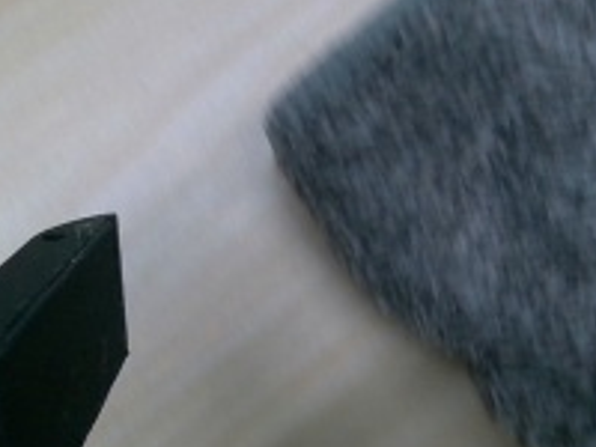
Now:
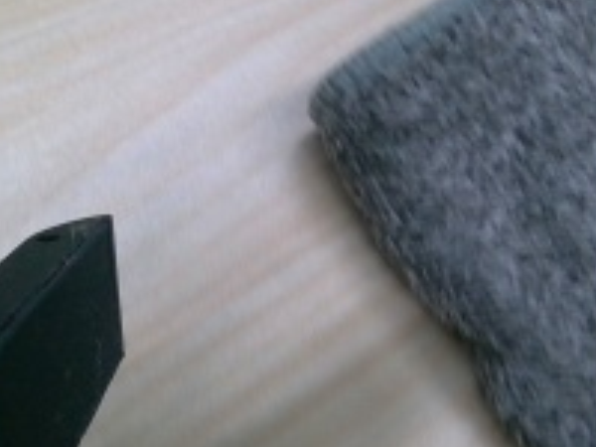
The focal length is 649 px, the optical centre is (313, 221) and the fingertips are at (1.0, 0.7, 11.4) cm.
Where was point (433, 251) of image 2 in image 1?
[400, 275]
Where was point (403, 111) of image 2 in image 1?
[350, 133]
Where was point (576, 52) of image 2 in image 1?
[570, 22]
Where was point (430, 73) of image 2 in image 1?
[375, 84]
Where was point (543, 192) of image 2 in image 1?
[532, 193]
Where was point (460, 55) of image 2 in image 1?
[408, 58]
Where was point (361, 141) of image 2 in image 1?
[311, 171]
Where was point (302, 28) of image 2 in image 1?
[271, 40]
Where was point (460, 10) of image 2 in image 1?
[406, 7]
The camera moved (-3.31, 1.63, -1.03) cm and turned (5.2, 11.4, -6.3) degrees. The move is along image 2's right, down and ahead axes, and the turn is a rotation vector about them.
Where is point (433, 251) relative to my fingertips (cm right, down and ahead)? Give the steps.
Match in image 1: (400, 275)
Lens distortion: small
With the camera's turn undone = (400, 275) rotated by (-5.2, -11.4, 6.3) degrees = (261, 337)
Parallax in x = 261 - 433 = -172 px
Pixels from centre = 261 - 313 = -52 px
Depth = (focal length * move right - pixels from centre * move ahead) / parallax = (649 * (-3.31) - (-52) * (-1.03)) / (-172) = (-2148.19 - 53.56) / (-172) = -2201.75 / (-172) = 12.8 cm
Right of the camera = (x - centre x) * depth / focal length = (433 - 313) * 12.8 / 649 = 2.4 cm
Down from the camera = (y - centre y) * depth / focal length = (251 - 221) * 12.8 / 649 = 0.6 cm
Offset = (right, down, depth) - fingertips = (2.4, 0.6, 12.8) - (1.0, 0.7, 11.4) = (1.4, -0.1, 1.4) cm
Would the fingertips close on that exact spot? maybe
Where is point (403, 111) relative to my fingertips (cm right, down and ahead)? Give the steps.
Match in image 1: (350, 133)
Lens distortion: small
With the camera's turn undone = (350, 133) rotated by (-5.2, -11.4, 6.3) degrees = (227, 190)
Parallax in x = 227 - 403 = -176 px
Pixels from centre = 227 - 313 = -86 px
Depth = (focal length * move right - pixels from centre * move ahead) / parallax = (649 * (-3.31) - (-86) * (-1.03)) / (-176) = (-2148.19 - 88.58) / (-176) = -2236.77 / (-176) = 12.7 cm
Right of the camera = (x - centre x) * depth / focal length = (403 - 313) * 12.7 / 649 = 1.8 cm
Down from the camera = (y - centre y) * depth / focal length = (111 - 221) * 12.7 / 649 = -2.2 cm
Offset = (right, down, depth) - fingertips = (1.8, -2.2, 12.7) - (1.0, 0.7, 11.4) = (0.8, -2.9, 1.3) cm
Would the fingertips close on that exact spot? no
